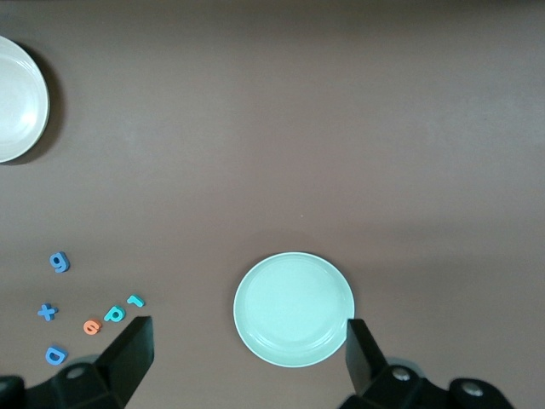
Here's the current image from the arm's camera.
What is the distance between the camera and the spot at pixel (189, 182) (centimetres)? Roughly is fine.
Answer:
It's roughly 54 cm from the lens.
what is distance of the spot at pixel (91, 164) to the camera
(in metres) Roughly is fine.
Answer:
0.54 m from the camera.
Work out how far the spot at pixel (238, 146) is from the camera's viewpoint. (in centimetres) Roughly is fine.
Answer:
I'd say 53 cm.
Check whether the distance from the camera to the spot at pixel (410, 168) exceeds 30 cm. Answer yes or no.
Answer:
Yes.
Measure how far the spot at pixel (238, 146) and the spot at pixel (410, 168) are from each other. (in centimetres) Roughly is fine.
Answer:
28 cm
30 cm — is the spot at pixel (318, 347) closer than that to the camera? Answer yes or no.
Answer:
No.
